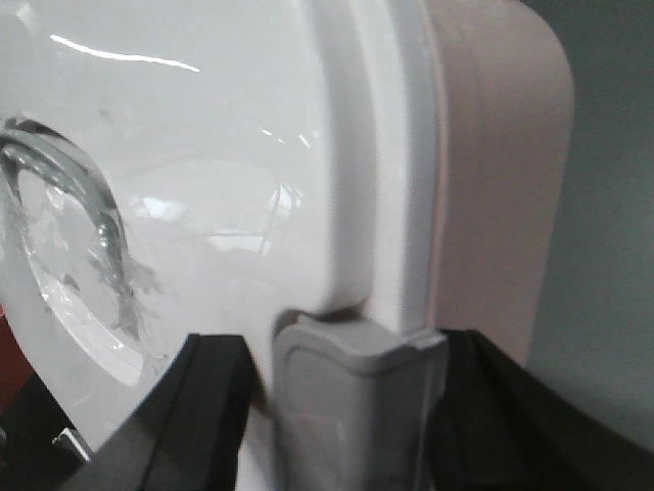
- what is distance of the bin near 203,154 to the camera
Answer in centimetres. Number only.
= 10.8
- Between the point at 470,179 and the point at 138,310, what's closest to the camera?
= point at 470,179
- Is it the grey latch near 353,399 or the point at 46,369 that's closer to the camera?
= grey latch near 353,399
- Measure how far the bin near 203,154 and the grey latch near 353,399 are from each other. Answer in centimetres. Number only.
= 5.8
- Which object, the point at 193,220 or the point at 110,183, has more distance to the camera?
= point at 110,183
- Compared with the point at 4,104, is the point at 449,179 closer to the camera?
= Yep
